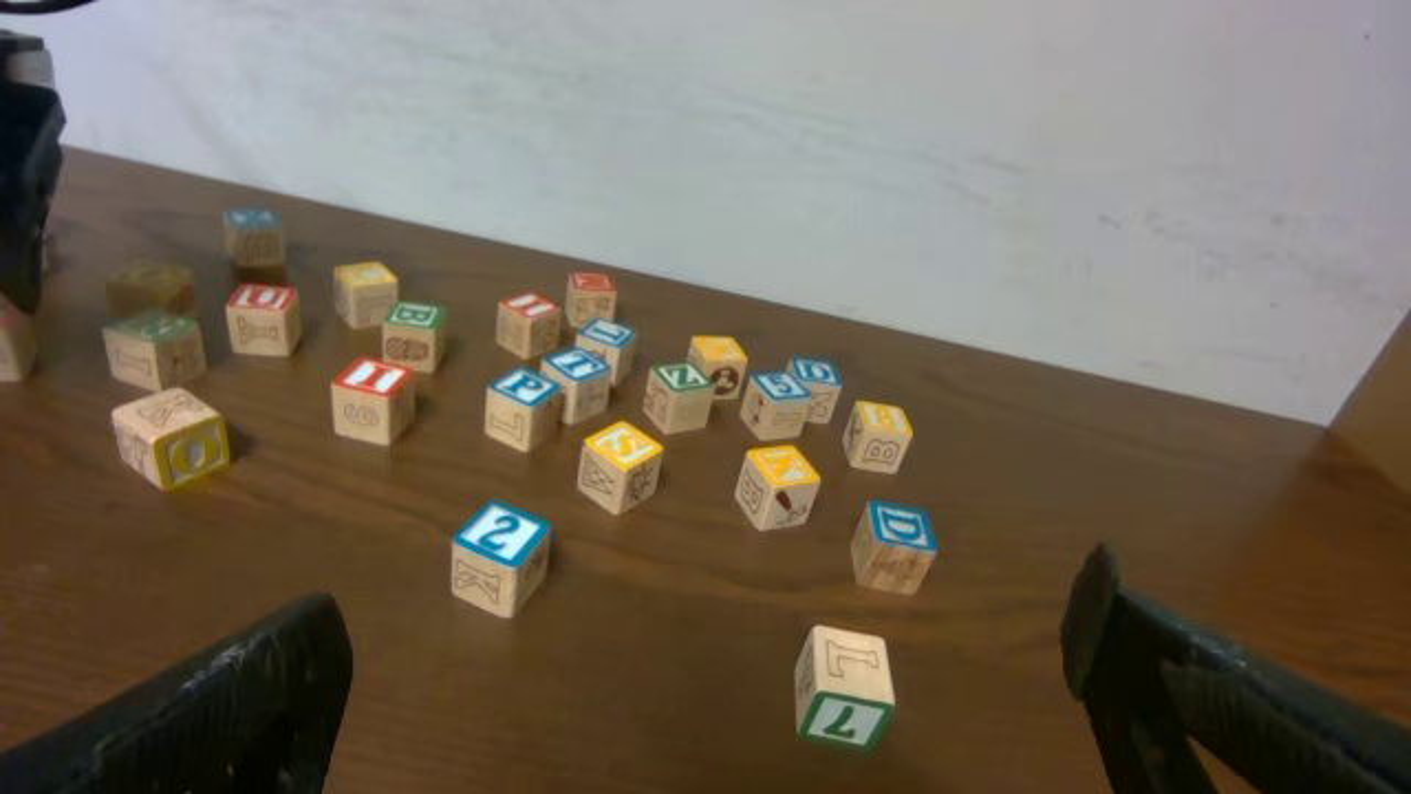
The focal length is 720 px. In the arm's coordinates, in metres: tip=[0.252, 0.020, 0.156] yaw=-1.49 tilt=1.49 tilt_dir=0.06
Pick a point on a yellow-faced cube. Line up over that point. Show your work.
Yellow-faced cube: pixel (620, 464)
Going straight down, the gripper lands: below the picture
Offset right in the picture ≈ -0.015 m
Offset up in the picture ≈ 0.218 m
Picture right, in the arm's axes = (cos(yaw), sin(yaw)) = (cos(-1.49), sin(-1.49)) = (0.081, -0.997)
Picture up, in the arm's axes = (-sin(yaw), cos(yaw)) = (0.997, 0.081)
Move = offset right × picture right + offset up × picture up = -0.015 × (0.081, -0.997) + 0.218 × (0.997, 0.081) = (0.216, 0.033) m
Target = tip + move = (0.252, 0.020) + (0.216, 0.033) = (0.468, 0.053) m
Length of the move = √(0.216² + 0.033²) = 0.219 m
Lined up before the move (within 0.02 m)? 0.219 ≥ 0.02, so no
